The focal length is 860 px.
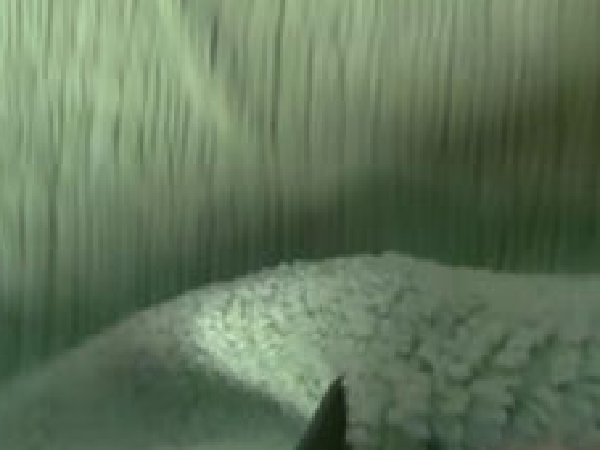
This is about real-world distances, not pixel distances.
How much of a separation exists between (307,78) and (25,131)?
6.4 centimetres

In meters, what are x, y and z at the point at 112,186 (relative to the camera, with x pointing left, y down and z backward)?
(0.039, -0.009, -0.188)

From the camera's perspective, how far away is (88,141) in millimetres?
188

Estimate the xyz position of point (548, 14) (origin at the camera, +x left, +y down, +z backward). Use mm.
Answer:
(-49, -41, -162)

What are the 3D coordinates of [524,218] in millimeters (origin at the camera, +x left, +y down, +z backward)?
(-45, -1, -168)

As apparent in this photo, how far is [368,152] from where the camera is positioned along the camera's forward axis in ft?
0.568

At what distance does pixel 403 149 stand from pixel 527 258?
0.033m

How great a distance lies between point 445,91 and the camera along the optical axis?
0.551 ft

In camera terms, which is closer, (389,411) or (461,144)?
(389,411)

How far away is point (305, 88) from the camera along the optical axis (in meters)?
0.175

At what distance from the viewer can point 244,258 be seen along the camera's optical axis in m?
0.182

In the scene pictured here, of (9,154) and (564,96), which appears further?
(9,154)

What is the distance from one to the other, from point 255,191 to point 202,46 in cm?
3.2

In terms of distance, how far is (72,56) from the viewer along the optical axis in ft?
0.614

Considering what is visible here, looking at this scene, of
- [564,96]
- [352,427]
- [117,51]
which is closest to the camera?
[352,427]

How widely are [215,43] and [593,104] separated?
0.256 feet

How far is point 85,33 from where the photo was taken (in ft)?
0.610

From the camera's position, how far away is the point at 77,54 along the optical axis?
0.613ft

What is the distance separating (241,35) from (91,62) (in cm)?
3.4

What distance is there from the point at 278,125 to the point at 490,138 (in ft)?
0.142

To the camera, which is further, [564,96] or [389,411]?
[564,96]

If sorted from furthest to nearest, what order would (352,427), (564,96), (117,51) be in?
(117,51) → (564,96) → (352,427)

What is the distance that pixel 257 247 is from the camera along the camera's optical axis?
18.1 cm
